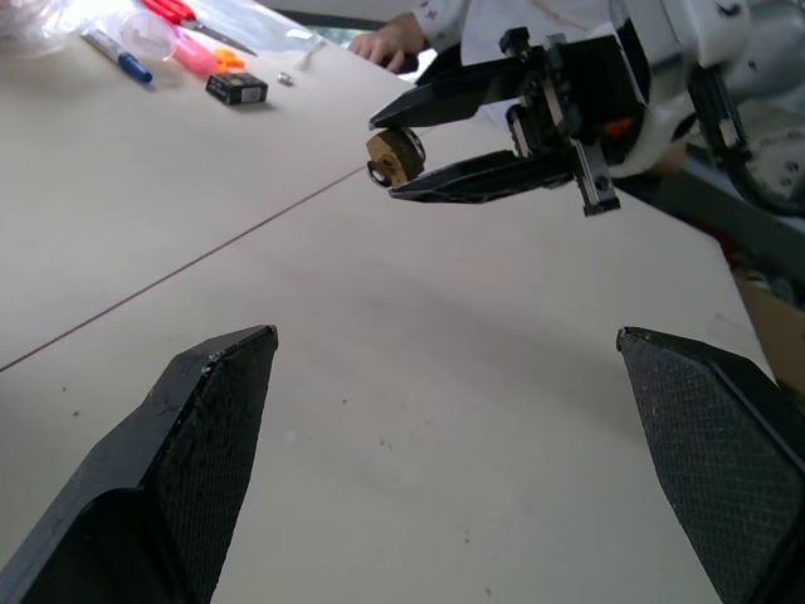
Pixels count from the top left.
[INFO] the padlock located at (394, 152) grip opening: 2.6 cm
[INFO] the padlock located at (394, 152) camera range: 21.6 cm
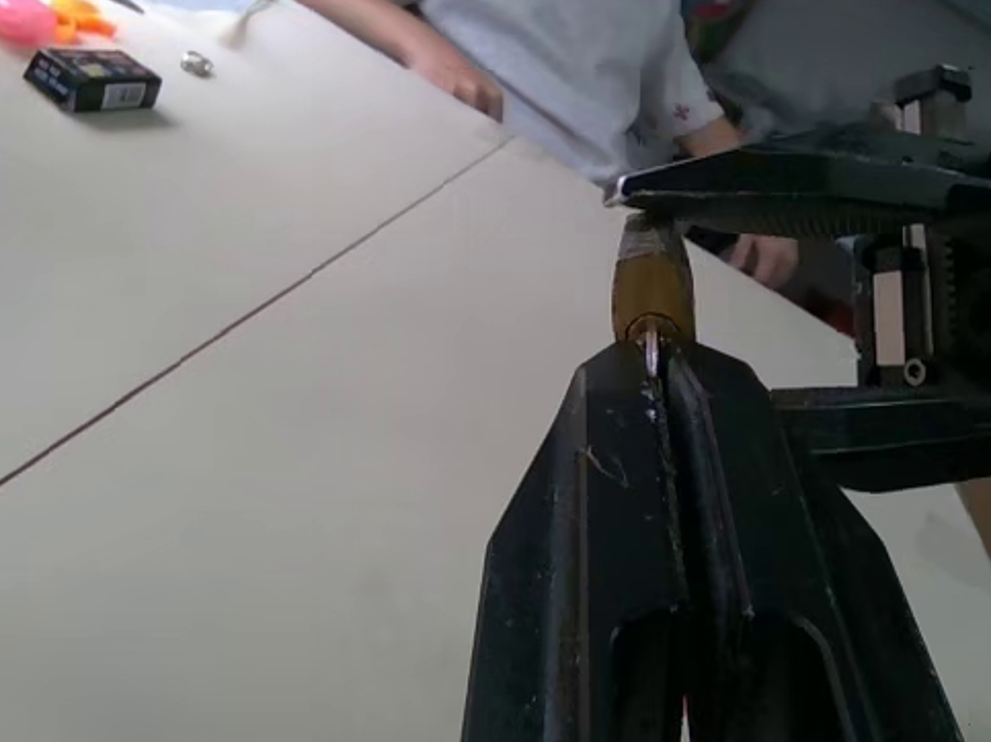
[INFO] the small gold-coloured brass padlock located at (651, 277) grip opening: 1.1 cm
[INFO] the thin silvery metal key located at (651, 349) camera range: 9.8 cm
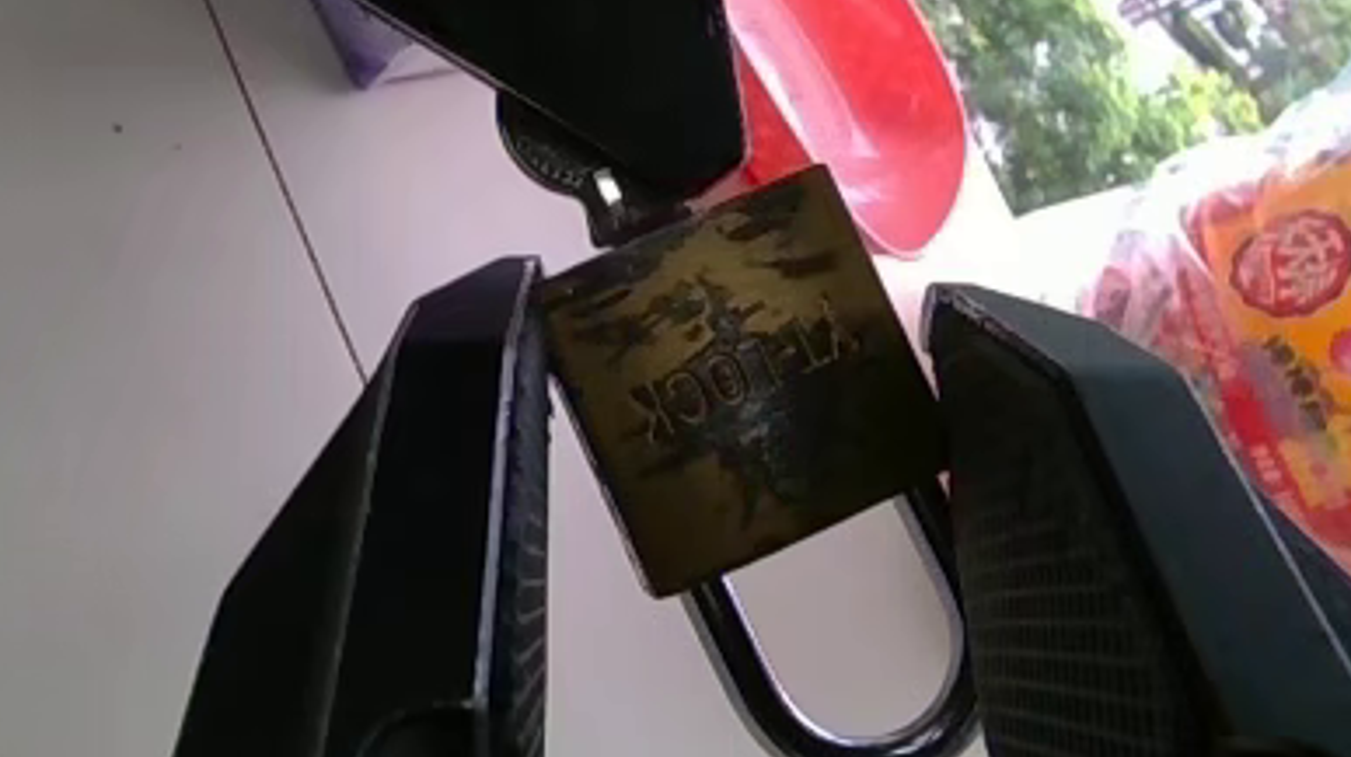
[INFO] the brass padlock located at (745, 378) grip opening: 2.4 cm
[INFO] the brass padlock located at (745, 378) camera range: 10.0 cm
